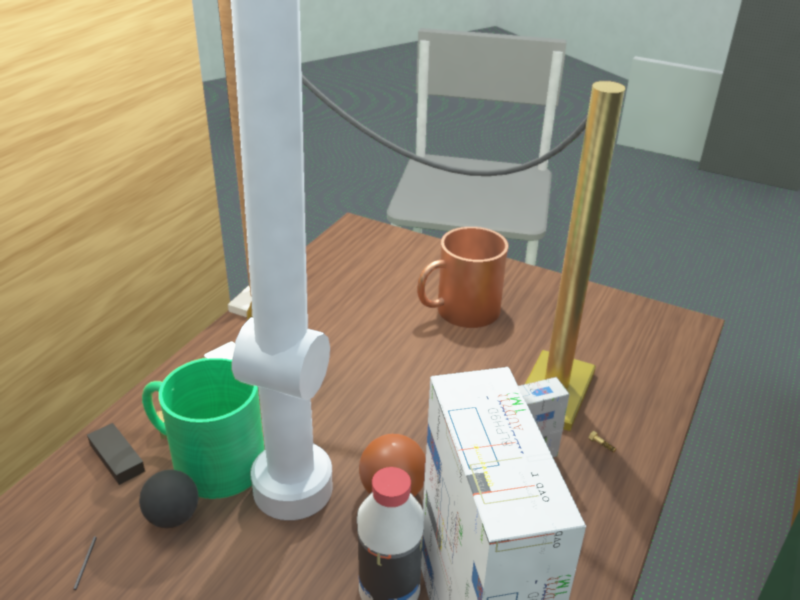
1. Is the ball at (x=168, y=498) at less than 60 in from the camera?
Yep.
2. What's the range from the camera to the mug at (x=213, y=441)?
28.9 in.
3. Which is farther away in this picture, the box at (x=493, y=497) or pixel (x=691, y=549)?
Pixel (x=691, y=549).
4. From the camera's point of view, is pixel (x=185, y=447) or pixel (x=445, y=576) farther away?
Pixel (x=185, y=447).
5. If I'm looking through this camera, how far away is pixel (x=780, y=10)?
119.9 in.
6. Check whether pixel (x=96, y=404) lies at a greater depth than pixel (x=490, y=224).
Nope.
7. What's the camera's distance to pixel (x=427, y=587)?
27.4 in.
